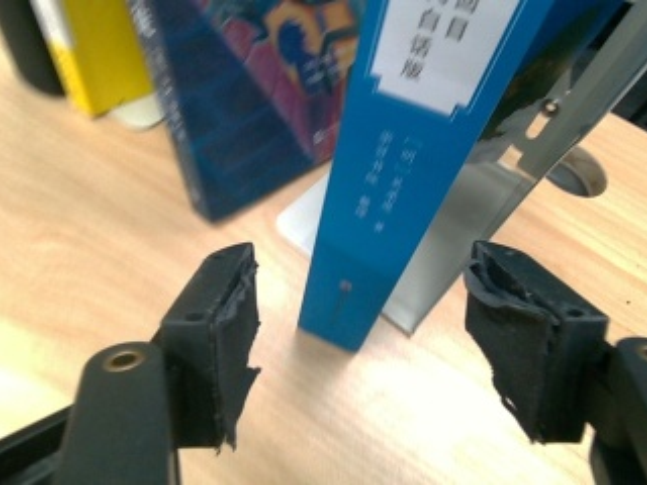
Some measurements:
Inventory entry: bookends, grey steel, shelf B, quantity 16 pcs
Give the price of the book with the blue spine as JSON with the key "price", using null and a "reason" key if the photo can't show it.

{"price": null, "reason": "The price can't be told from the photo."}

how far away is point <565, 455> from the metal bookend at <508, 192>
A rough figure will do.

14cm

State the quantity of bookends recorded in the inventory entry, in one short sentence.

The entry records 16 pcs of bookends.

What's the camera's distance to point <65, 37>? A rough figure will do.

19cm

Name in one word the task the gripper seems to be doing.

Grasping

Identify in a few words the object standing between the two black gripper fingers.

A book with a blue spine

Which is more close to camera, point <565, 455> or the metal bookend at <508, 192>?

Point <565, 455>

